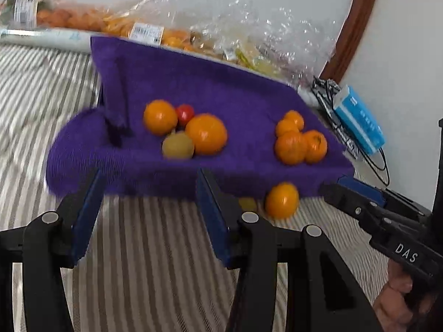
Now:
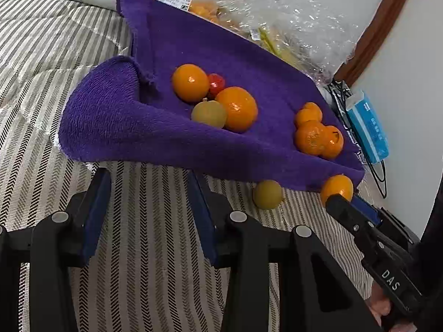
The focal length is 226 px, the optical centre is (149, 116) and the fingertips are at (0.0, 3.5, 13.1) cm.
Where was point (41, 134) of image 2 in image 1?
[32, 181]
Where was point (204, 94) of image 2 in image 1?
[173, 126]
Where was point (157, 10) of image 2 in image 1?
[127, 52]
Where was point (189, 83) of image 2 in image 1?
[157, 119]
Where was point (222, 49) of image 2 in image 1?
[195, 76]
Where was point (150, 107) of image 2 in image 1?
[119, 150]
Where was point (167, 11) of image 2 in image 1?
[137, 51]
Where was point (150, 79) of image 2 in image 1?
[118, 123]
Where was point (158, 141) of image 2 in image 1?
[131, 177]
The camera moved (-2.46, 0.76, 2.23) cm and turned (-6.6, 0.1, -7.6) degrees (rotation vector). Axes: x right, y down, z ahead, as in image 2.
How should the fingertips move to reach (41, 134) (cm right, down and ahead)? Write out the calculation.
Match in image 1: (32, 181)
Lens distortion: too large to triangulate
Depth ≈ 13.5 cm
Right of the camera ≈ -7.0 cm
Down from the camera ≈ 1.2 cm
Offset = (right, down, depth) - fingertips = (-7.0, 1.2, 13.5) - (0.0, 3.5, 13.1) = (-7.0, -2.3, 0.4) cm
Between the fingers? no
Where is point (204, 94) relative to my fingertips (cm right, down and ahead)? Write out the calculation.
Match in image 1: (173, 126)
Lens distortion: small
Without the rotation = (173, 126) rotated by (6.6, -0.1, 7.6) degrees = (173, 103)
Parallax in x = 173 - 204 = -31 px
Pixels from centre = 173 - 149 = 24 px
Depth = (focal length · move right - pixels from centre · move ahead) / parallax = (226 · (-2.46) - 24 · 2.23) / (-31) = (-555.96 - 53.52) / (-31) = -609.48 / (-31) = 19.7 cm
Right of the camera = (x - centre x) · depth / focal length = (204 - 149) · 19.7 / 226 = 4.8 cm
Down from the camera = (y - centre y) · depth / focal length = (94 - 116) · 19.7 / 226 = -1.9 cm
Offset = (right, down, depth) - fingertips = (4.8, -1.9, 19.7) - (0.0, 3.5, 13.1) = (4.8, -5.4, 6.6) cm
Between the fingers? no
